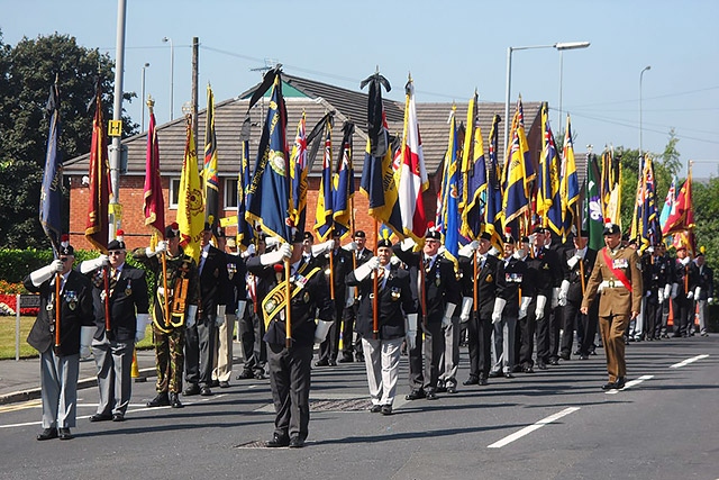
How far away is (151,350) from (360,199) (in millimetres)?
21861

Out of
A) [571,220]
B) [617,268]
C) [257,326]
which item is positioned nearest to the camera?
[617,268]

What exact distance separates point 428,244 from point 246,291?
3.55m

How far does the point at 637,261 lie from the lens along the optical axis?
16281 mm

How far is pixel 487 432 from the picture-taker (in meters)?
12.5

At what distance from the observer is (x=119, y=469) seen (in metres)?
10.5

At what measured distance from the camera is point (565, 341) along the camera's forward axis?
2220cm

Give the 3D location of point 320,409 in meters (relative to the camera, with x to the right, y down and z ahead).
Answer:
(-0.42, 1.86, 14.62)

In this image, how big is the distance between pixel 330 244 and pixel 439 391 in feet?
9.34

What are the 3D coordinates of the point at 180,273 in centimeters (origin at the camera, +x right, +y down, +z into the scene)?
(-204, 38, 1515)

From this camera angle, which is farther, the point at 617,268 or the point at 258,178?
the point at 617,268

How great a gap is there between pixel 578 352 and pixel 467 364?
2.68 metres

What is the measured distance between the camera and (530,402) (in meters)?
15.0

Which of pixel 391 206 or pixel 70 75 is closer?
pixel 391 206

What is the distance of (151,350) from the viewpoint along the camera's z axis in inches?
922

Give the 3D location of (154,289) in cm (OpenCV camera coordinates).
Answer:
(-237, 57, 1539)

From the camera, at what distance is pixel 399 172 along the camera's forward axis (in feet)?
54.9

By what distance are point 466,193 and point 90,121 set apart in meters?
39.7

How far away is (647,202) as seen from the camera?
30781mm

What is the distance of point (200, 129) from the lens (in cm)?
4769

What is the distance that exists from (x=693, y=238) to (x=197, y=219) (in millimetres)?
21300

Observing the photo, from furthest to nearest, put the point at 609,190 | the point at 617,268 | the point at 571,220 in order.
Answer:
the point at 609,190
the point at 571,220
the point at 617,268

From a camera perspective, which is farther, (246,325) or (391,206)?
(246,325)
